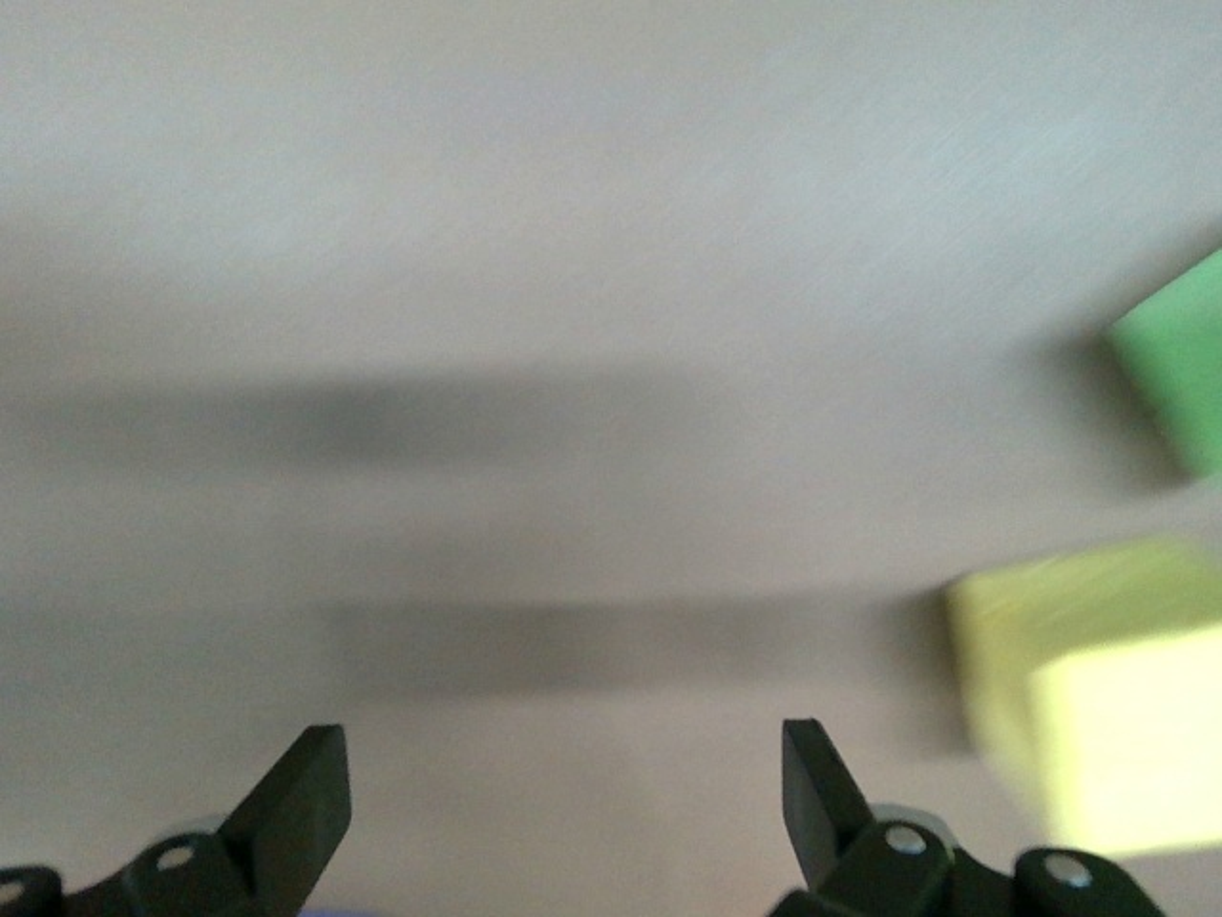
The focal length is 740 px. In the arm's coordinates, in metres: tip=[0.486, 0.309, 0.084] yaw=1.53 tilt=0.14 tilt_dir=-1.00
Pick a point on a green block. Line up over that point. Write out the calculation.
Green block: pixel (1169, 342)
Going straight down, the gripper lands at: (610, 589)
Offset right in the image: about 0.162 m
Offset up in the image: about 0.081 m
Image right, in the arm's axes = (cos(yaw), sin(yaw)) = (cos(1.53), sin(1.53)) = (0.041, 0.999)
Image up, in the arm's axes = (-sin(yaw), cos(yaw)) = (-0.999, 0.041)
Move = offset right * image right + offset up * image up = 0.162 * (0.041, 0.999) + 0.081 * (-0.999, 0.041) = (-0.074, 0.165) m
Target = tip + move = (0.486, 0.309) + (-0.074, 0.165) = (0.412, 0.474) m
Distance to move = sqrt((-0.074)^2 + 0.165^2) = 0.181 m
Already lined up (within 0.02 m)? 0.181 >= 0.02, so no
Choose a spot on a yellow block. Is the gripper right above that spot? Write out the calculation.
Yellow block: pixel (1089, 650)
Going straight down, the gripper lands at: (610, 589)
Offset right in the image: about 0.130 m
Offset up in the image: about 0.004 m
Image right, in the arm's axes = (cos(yaw), sin(yaw)) = (cos(1.53), sin(1.53)) = (0.041, 0.999)
Image up, in the arm's axes = (-sin(yaw), cos(yaw)) = (-0.999, 0.041)
Move = offset right * image right + offset up * image up = 0.130 * (0.041, 0.999) + 0.004 * (-0.999, 0.041) = (0.001, 0.130) m
Target = tip + move = (0.486, 0.309) + (0.001, 0.130) = (0.487, 0.439) m
Distance to move = sqrt(0.001^2 + 0.130^2) = 0.130 m
Lined up (within 0.02 m)? 0.130 >= 0.02, so no
